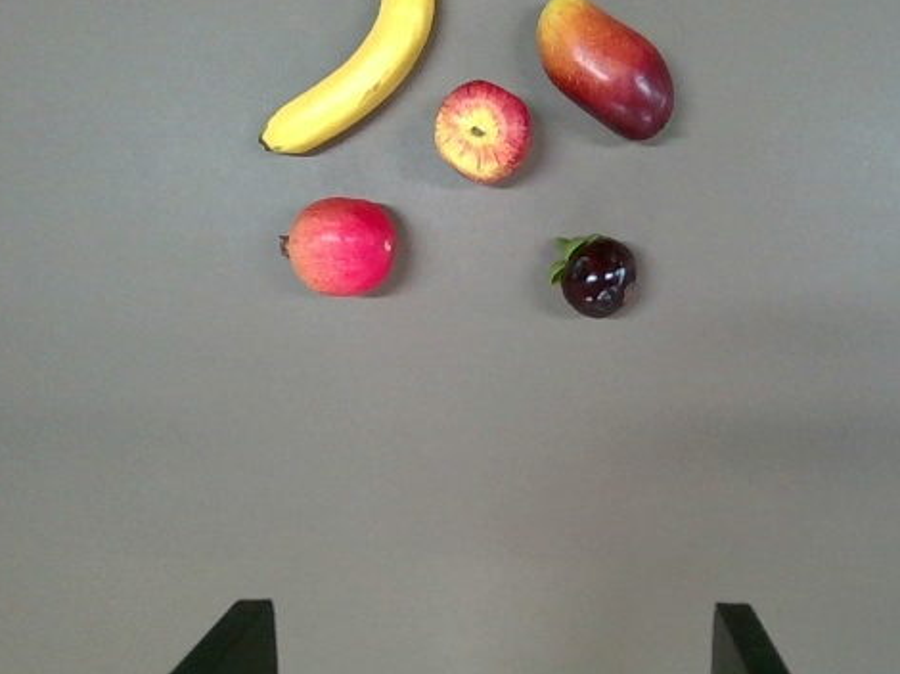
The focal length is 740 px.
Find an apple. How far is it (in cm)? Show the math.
Location: (485, 133)
Opposite edges: (438, 109), (527, 154)
Size in the image = √((527 - 438)² + (154 - 109)²) = 100 px
Actual size ≈ 7.1 cm
Distance = focal length · actual size / size in the image = 740 · 7.1 / 100 = 52.5 cm
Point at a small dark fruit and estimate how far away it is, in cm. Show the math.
Location: (596, 267)
Opposite edges: (554, 268), (633, 283)
Size in the image = √((633 - 554)² + (283 - 268)²) = 80 px
Actual size ≈ 6.3 cm
Distance = focal length · actual size / size in the image = 740 · 6.3 / 80 = 58.3 cm
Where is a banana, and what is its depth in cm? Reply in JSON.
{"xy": [383, 60], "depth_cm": 54.9}
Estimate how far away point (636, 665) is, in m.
0.665
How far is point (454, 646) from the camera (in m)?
0.670
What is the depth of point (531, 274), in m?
0.607
